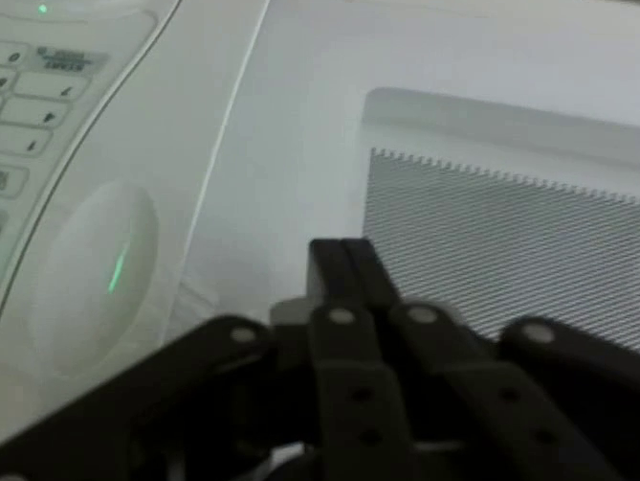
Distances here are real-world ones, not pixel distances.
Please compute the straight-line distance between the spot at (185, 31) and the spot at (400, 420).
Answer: 17.8 centimetres.
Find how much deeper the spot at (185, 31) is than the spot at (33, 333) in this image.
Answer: 6.3 centimetres.
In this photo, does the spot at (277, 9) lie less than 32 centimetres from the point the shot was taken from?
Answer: Yes.
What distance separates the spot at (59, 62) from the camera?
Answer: 22.4 centimetres.
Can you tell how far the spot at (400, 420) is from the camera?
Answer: 9.6 centimetres.
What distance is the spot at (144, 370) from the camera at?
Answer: 10.8 centimetres.
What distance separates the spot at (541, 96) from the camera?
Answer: 24.6 centimetres.
